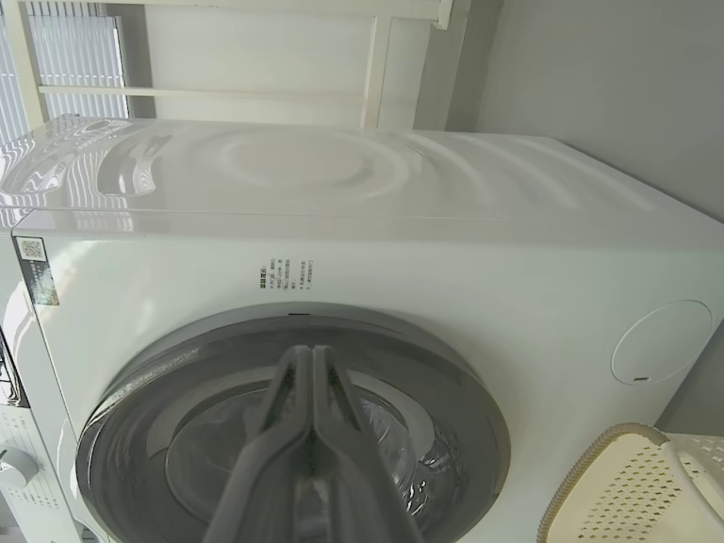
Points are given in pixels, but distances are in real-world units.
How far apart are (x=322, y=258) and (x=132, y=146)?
0.319 meters

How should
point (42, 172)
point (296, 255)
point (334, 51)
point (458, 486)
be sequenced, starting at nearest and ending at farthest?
point (296, 255)
point (42, 172)
point (458, 486)
point (334, 51)

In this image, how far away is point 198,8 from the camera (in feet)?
3.147

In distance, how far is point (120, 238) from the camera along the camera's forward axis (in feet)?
1.144

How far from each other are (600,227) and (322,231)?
26.6cm

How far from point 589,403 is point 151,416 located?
46.1 cm

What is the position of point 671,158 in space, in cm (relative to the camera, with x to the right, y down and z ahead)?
(35.9, -13.1, 58.3)

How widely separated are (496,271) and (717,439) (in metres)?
0.250

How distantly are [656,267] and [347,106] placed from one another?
0.842 m

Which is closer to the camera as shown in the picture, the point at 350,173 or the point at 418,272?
the point at 418,272

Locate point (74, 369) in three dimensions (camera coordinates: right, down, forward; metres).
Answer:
(-0.277, 0.094, 0.403)

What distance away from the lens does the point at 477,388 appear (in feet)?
1.420

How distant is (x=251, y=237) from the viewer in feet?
1.219

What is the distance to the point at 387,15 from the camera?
3.334 feet

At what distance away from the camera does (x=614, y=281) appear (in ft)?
1.458

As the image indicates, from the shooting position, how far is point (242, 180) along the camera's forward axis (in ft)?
1.556

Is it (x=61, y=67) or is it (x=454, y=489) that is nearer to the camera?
(x=454, y=489)

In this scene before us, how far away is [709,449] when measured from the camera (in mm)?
419

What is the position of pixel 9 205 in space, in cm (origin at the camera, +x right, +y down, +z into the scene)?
(-31.6, -6.0, 36.8)

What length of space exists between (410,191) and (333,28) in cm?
72.9

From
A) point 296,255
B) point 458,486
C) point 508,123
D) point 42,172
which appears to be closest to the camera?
point 296,255

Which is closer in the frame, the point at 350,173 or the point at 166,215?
the point at 166,215

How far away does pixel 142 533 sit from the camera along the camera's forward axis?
498 mm
